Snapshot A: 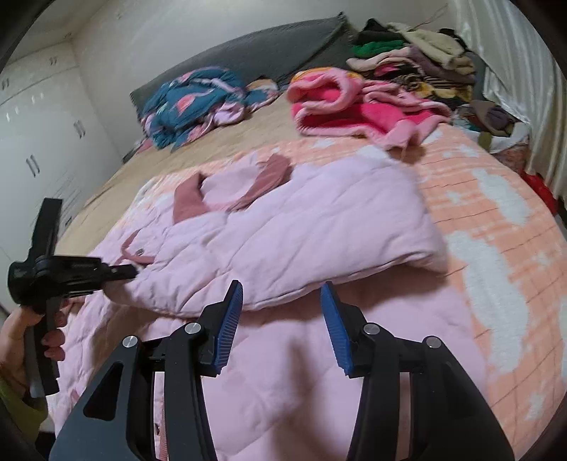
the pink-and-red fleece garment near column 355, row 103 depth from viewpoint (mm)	496
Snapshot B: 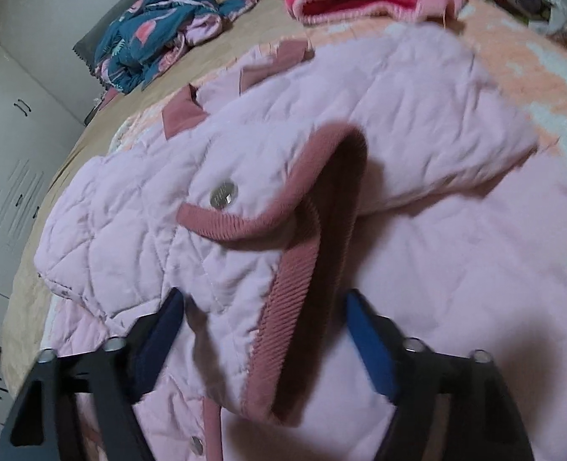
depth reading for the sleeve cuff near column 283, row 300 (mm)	99
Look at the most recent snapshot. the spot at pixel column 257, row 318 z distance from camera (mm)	99
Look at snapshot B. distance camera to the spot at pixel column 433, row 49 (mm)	153
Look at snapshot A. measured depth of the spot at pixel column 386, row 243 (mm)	153
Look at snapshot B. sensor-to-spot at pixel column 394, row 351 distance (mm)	70
